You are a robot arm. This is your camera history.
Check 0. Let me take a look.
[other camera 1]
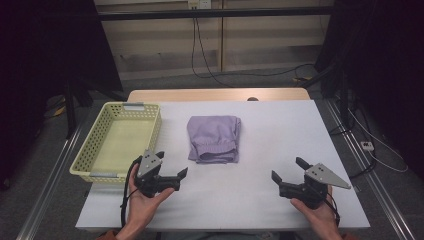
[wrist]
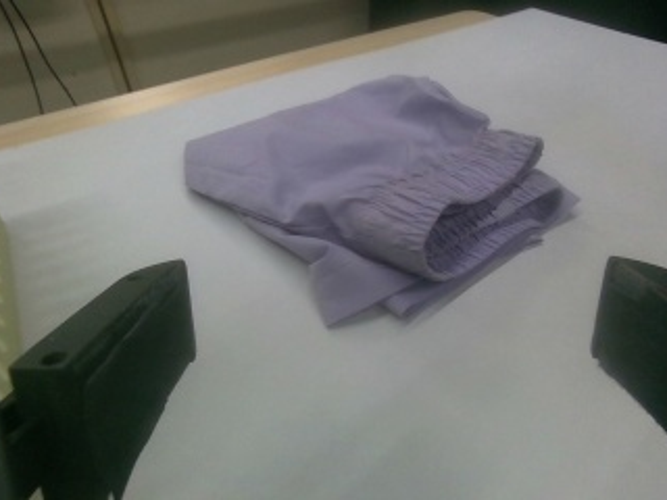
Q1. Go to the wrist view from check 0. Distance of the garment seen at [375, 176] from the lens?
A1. About 252 mm

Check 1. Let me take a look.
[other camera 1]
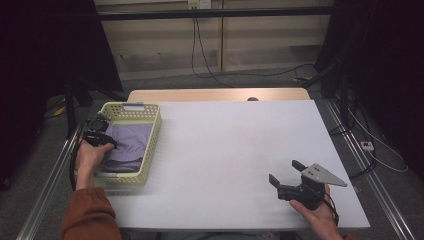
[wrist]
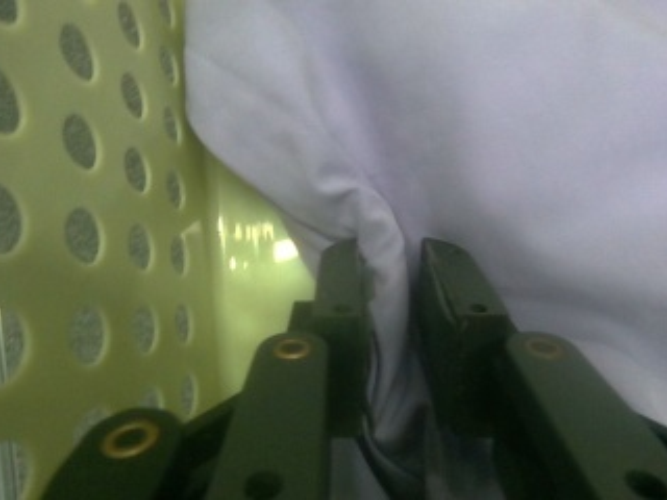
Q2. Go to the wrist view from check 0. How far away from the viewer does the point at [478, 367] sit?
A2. About 192 mm

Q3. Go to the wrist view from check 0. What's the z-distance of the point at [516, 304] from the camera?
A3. About 217 mm

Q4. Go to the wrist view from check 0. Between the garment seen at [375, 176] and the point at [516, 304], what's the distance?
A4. About 100 mm

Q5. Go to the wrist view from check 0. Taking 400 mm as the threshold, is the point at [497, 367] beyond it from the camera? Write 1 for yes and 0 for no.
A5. 0

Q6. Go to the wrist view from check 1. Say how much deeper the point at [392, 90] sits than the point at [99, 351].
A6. About 26 mm

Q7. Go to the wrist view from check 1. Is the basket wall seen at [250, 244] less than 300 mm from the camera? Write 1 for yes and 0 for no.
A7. 1

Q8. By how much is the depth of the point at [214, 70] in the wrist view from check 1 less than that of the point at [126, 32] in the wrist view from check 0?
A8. 1224 mm

